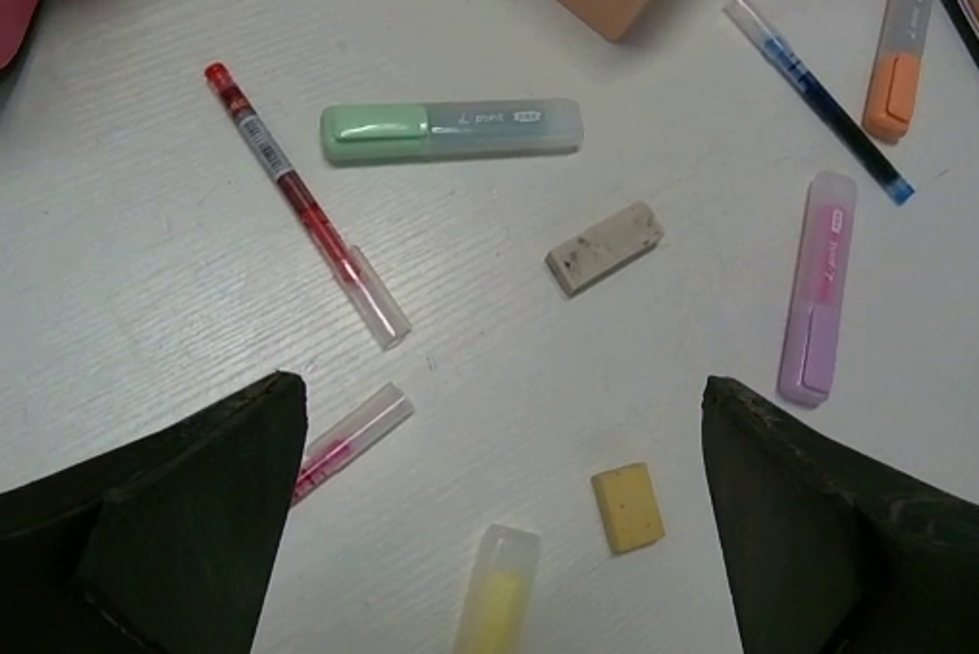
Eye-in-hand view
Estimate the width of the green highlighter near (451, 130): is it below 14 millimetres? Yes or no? No.
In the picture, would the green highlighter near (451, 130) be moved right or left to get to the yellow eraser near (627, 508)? right
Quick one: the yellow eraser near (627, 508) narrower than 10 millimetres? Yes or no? No.
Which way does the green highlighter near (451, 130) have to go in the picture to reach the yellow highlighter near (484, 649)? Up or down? down
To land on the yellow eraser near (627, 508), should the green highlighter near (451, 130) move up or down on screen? down
